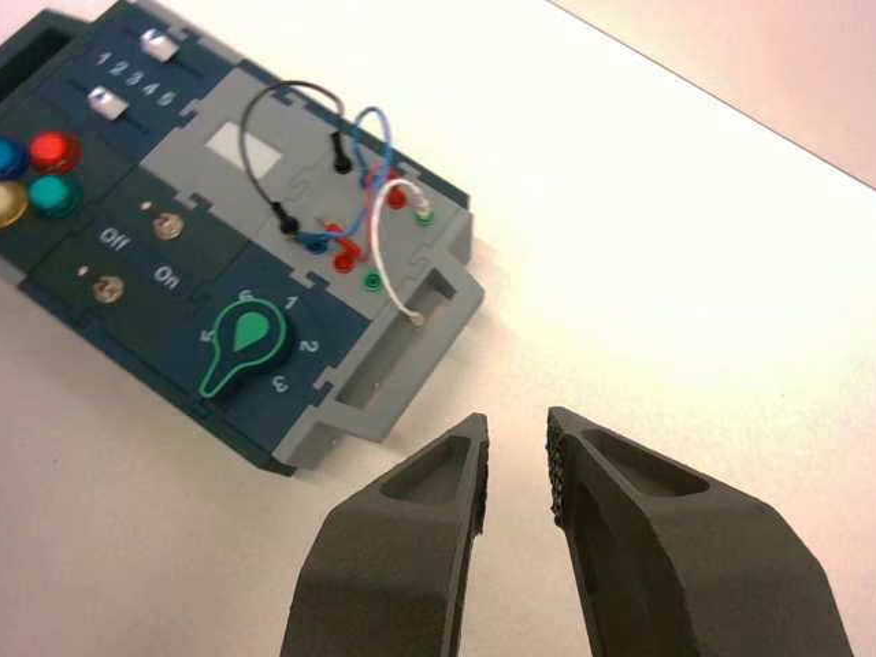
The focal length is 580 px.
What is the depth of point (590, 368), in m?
0.447
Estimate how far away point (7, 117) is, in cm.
39.4
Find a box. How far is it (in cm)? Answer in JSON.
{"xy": [237, 357], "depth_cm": 33.2}
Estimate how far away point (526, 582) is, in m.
0.400
